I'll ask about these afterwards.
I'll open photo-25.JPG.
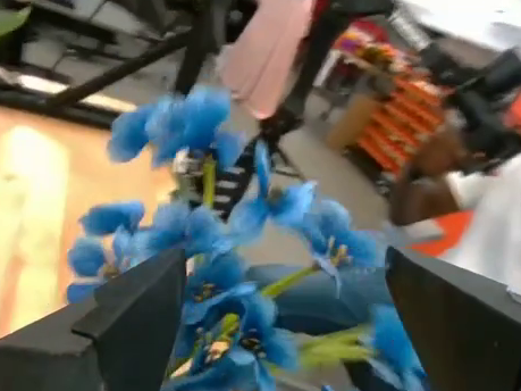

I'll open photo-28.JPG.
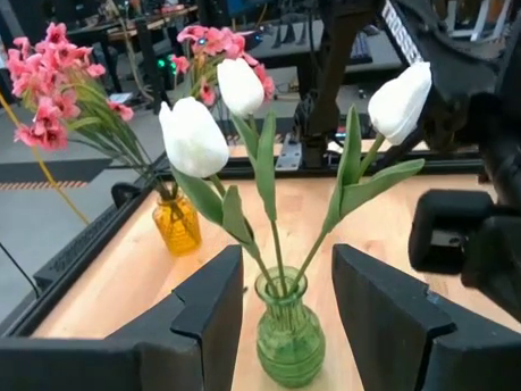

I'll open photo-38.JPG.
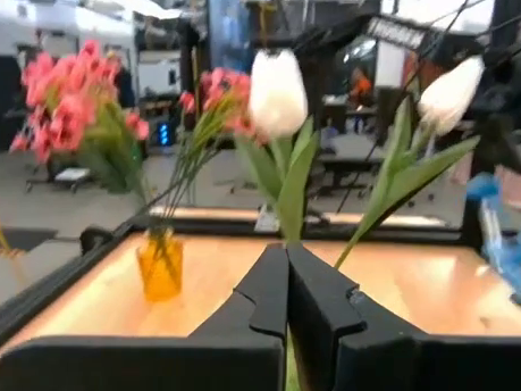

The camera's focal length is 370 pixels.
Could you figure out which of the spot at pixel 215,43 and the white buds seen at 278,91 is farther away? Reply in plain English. The spot at pixel 215,43 is further away.
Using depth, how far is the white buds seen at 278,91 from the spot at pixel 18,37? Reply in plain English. Around 244.2 inches, point to point.
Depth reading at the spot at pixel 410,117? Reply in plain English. 10.6 inches, roughly.
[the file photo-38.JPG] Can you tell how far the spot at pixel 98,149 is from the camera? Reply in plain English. I'd say 18.3 inches.
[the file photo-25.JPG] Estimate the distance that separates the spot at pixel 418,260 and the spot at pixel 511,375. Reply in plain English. That's roughly 1.3 inches.
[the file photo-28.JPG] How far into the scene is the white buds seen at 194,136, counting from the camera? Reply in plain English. The camera is 7.9 inches from the white buds seen at 194,136.
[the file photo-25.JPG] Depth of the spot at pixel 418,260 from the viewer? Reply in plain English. The depth is 3.6 inches.
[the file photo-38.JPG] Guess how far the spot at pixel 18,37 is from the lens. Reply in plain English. Depth: 196.3 inches.
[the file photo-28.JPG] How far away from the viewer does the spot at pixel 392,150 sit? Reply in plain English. 29.6 inches.
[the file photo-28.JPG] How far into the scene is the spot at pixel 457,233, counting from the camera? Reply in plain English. Approximately 9.2 inches.
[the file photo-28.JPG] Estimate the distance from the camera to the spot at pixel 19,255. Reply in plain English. Its depth is about 92.9 inches.
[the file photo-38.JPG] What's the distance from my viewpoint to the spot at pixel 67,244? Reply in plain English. 117.4 inches.
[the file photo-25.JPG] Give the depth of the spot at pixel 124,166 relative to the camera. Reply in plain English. That's 26.4 inches.
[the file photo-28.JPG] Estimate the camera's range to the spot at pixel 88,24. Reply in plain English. It's 163.6 inches away.
